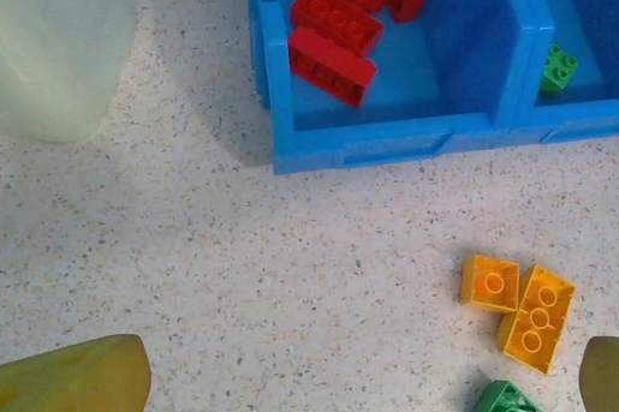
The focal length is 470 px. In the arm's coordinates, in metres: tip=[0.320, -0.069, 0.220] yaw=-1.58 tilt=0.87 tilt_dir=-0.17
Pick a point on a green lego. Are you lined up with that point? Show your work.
Green lego: pixel (560, 70)
Where the gripper would land if it went straight down: (296, 372)
Offset right in the image ≈ 0.190 m
Offset up in the image ≈ 0.223 m
Image right, in the arm's axes = (cos(yaw), sin(yaw)) = (cos(-1.58), sin(-1.58)) = (-0.009, -1.000)
Image up, in the arm's axes = (-sin(yaw), cos(yaw)) = (1.000, -0.009)
Move = offset right · image right + offset up · image up = 0.190 · (-0.009, -1.000) + 0.223 · (1.000, -0.009) = (0.221, -0.192) m
Target = tip + move = (0.320, -0.069) + (0.221, -0.192) = (0.541, -0.261) m
Distance to move = √(0.221² + (-0.192)²) = 0.293 m
Lined up (within 0.02 m)? 0.293 ≥ 0.02, so no
